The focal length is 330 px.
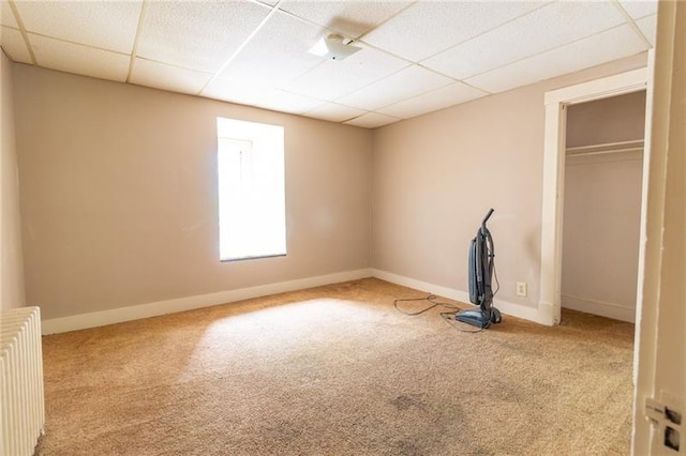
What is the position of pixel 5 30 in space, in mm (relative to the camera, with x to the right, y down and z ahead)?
(-2206, -1294, 2137)

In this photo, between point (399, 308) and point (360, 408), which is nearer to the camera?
point (360, 408)

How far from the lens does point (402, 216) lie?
4438 millimetres

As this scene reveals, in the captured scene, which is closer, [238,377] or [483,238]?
[238,377]

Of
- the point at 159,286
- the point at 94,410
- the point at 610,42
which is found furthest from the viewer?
the point at 159,286

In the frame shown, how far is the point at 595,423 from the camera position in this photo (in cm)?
165

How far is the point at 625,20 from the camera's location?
2.04 m

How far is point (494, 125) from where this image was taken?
335 cm

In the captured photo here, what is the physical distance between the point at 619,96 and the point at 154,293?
4.95m

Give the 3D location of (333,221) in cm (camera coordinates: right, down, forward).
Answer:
(-13, -10, 454)

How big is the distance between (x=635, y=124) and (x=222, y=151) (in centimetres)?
435

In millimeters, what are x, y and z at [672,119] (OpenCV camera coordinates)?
(364, -120, 361)

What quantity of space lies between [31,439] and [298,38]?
102 inches

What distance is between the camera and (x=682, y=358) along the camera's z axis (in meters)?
0.36

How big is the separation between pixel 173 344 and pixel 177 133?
6.74 feet

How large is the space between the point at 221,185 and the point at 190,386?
2572 millimetres

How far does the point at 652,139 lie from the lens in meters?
0.38

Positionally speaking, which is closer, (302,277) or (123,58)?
(123,58)

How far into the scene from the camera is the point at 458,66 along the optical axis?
270cm

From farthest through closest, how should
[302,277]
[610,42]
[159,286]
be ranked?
[302,277], [159,286], [610,42]

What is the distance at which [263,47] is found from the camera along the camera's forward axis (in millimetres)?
2377

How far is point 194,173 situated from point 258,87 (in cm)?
113

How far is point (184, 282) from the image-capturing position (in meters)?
3.44
